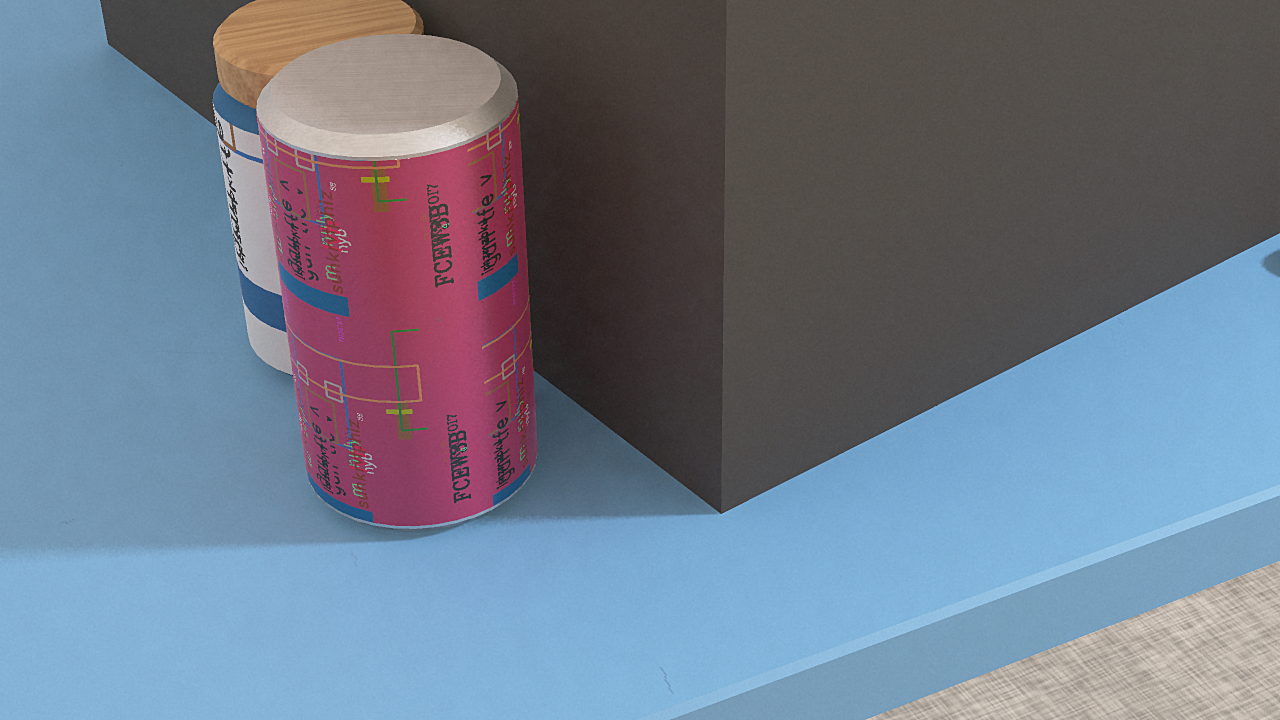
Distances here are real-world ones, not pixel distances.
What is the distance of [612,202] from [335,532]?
0.119 metres

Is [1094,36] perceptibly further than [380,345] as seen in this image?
Yes

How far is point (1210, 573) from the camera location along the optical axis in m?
0.548

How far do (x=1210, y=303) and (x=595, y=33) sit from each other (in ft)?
0.786

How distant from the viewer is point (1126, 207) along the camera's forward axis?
1.952 feet

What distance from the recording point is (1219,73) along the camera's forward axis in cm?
59.4

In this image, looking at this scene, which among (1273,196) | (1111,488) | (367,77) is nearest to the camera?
(367,77)

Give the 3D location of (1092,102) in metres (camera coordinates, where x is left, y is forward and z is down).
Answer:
(-0.131, 0.560, -0.074)

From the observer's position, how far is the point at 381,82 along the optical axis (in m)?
0.489

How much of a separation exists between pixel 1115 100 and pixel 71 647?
1.081ft

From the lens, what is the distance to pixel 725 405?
0.518m

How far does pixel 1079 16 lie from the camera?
538mm

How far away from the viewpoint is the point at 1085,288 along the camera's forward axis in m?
0.601

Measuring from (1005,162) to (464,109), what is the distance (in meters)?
0.163

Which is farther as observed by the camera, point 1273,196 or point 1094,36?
point 1273,196

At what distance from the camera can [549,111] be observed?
1.756ft

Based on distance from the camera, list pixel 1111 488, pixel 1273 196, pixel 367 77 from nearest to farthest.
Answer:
pixel 367 77
pixel 1111 488
pixel 1273 196

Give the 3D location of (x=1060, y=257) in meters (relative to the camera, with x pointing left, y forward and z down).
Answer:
(-0.127, 0.585, -0.031)

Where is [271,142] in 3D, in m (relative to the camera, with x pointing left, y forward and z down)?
(0.091, 0.477, -0.054)

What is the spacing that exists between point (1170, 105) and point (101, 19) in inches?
18.18

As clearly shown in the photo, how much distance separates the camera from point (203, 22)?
28.05 inches

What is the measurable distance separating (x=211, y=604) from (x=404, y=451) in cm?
6.4
